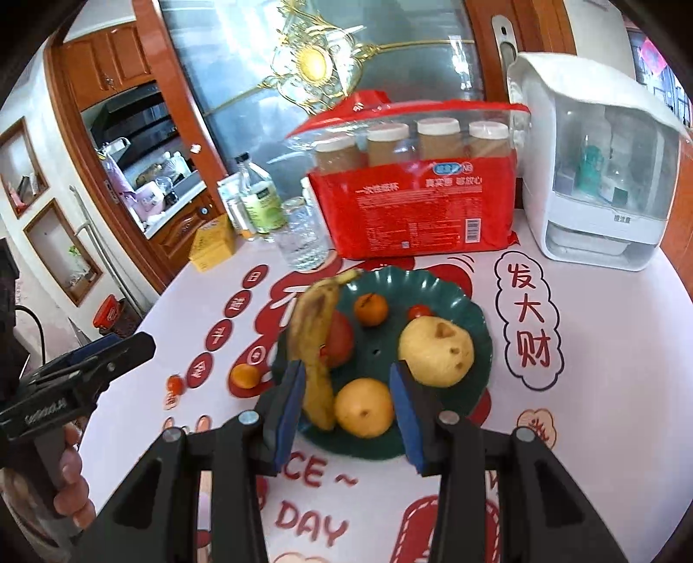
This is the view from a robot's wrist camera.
depth reading for the spot at pixel (211, 252): 53.4 centimetres
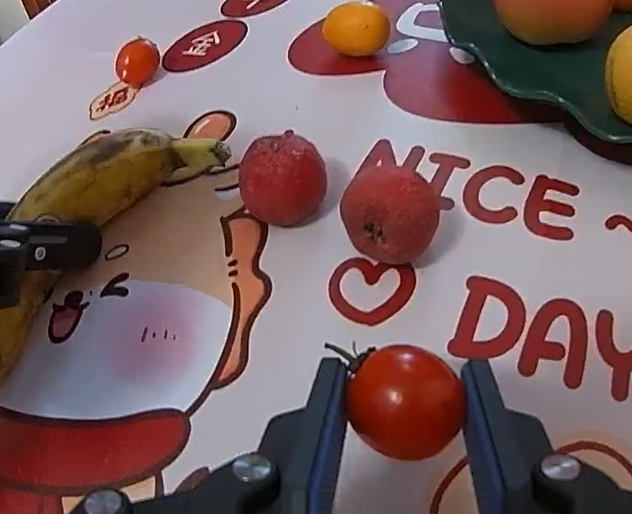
depth reading for the spot at pixel (613, 450): 12.3 centimetres
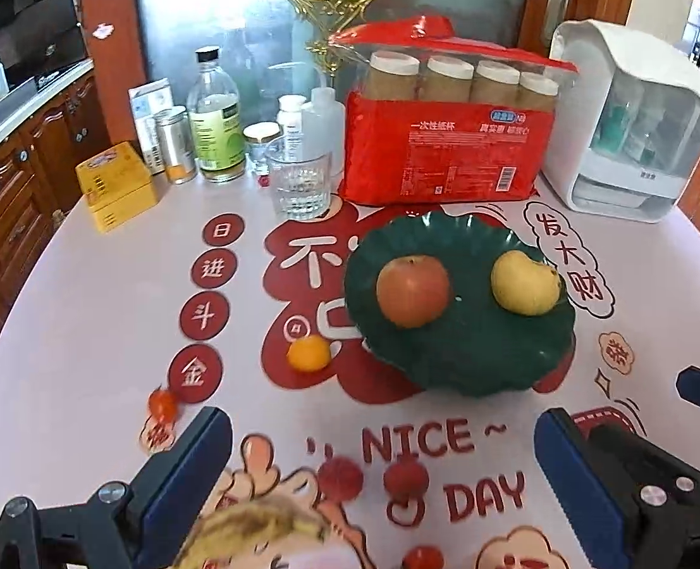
depth reading for the spot at pixel (496, 561): 22.1 centimetres
